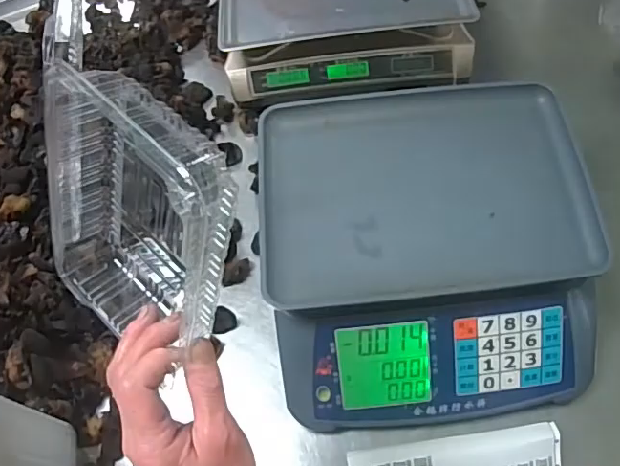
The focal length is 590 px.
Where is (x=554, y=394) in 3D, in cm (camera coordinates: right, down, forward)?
(25.6, 16.6, 56.0)

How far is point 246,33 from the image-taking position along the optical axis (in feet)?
2.439

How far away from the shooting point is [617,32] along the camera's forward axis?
0.794m

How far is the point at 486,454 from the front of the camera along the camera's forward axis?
0.521 meters

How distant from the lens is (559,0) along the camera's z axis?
950 mm

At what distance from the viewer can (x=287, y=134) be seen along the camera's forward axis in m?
0.624

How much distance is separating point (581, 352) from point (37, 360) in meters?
0.580

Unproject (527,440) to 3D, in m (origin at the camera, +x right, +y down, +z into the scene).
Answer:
(0.213, 0.200, 0.520)

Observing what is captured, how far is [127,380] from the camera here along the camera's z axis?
12.06 inches

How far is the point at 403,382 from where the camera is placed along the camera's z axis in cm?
56.3

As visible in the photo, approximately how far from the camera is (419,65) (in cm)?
75.9

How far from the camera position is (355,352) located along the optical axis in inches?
22.03

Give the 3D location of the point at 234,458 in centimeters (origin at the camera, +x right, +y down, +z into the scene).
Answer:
(-4.3, 12.8, 31.7)
